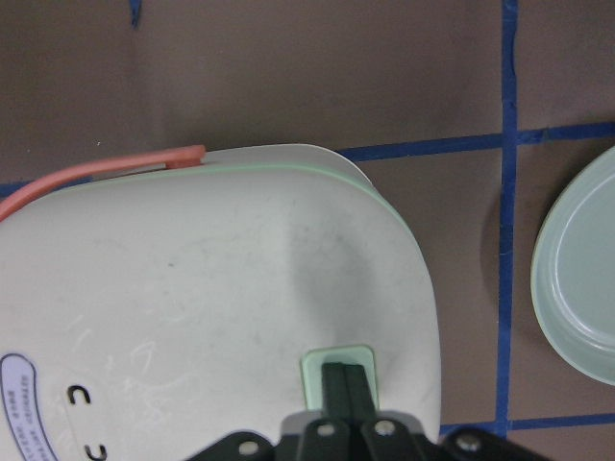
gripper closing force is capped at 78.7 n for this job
(1) Is the camera closer to point x=392, y=129 than to point x=267, y=354?
Solution: No.
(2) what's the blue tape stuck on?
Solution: the brown surface
(3) Quick check: how far is the point at x=313, y=370 from point x=392, y=129 (cm)? Digits only.
Solution: 20.3
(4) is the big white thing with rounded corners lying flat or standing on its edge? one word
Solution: flat
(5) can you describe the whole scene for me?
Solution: a large white board-like object with rounded corners and a pale green edge lies on a brown surface marked with blue tape lines. a reddish strip runs along its upper left edge, and a pale round dish or lid sits off to the right. the black gripper reaches in from the bottom, near a small pale green square.
(6) Tell me which of the point at x=313, y=370 and point x=34, y=170 sits nearer to the lens.
Solution: point at x=313, y=370
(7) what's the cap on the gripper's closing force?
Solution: 78.7 n
